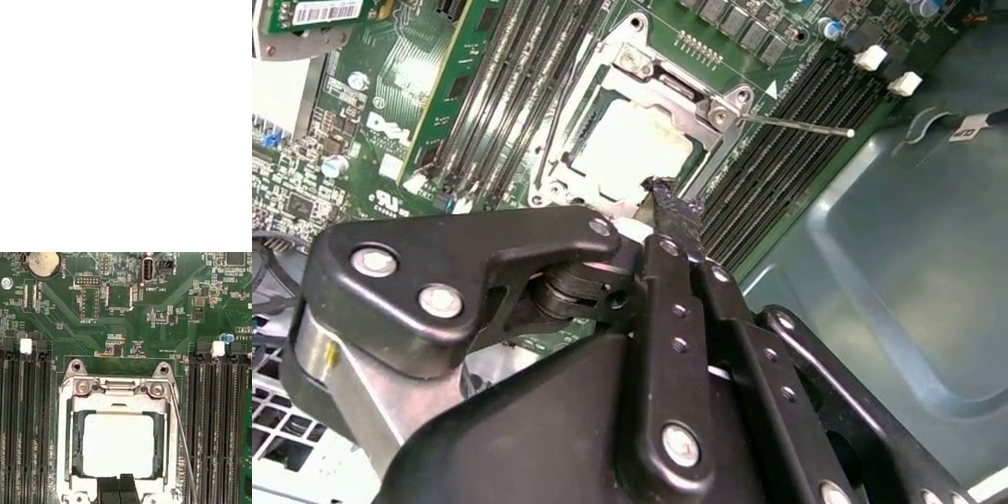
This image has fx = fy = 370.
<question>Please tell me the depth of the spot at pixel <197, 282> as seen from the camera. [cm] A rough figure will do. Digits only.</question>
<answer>23</answer>
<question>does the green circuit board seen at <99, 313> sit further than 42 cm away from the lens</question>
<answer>No</answer>
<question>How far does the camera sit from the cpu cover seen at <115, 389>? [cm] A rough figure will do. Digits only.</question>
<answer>23</answer>
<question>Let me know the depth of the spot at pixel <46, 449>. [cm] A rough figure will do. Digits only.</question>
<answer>23</answer>
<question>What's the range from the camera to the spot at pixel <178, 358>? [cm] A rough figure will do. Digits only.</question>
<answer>24</answer>
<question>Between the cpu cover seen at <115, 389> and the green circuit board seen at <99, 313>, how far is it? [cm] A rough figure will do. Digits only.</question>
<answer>5</answer>
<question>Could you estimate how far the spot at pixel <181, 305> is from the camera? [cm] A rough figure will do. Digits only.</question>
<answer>23</answer>
